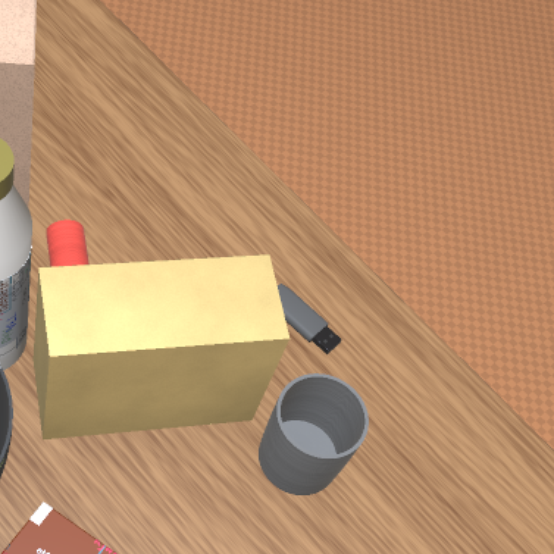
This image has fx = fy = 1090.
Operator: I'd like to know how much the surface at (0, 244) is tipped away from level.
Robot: Approximately 70°.
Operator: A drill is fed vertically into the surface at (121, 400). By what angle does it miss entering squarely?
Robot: Approximately 90°.
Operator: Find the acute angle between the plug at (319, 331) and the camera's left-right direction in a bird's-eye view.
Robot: Approximately 42°.
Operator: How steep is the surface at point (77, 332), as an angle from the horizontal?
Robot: Approximately 0°.
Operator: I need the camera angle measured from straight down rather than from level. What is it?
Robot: Approximately 36°.
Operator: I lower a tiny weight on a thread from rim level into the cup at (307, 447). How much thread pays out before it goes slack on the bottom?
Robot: Approximately 4.8 cm.
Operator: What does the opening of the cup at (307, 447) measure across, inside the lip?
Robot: Approximately 4.3 cm.
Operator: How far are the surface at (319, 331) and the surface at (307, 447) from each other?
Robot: Approximately 7.3 cm.
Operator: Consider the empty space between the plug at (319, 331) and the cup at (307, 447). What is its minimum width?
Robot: Approximately 4.5 cm.
